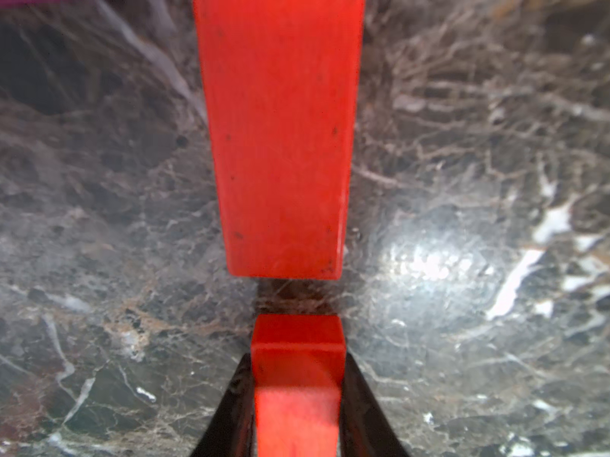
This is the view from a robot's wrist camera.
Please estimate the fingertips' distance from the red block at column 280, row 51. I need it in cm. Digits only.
9.3
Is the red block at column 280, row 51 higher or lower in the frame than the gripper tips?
higher
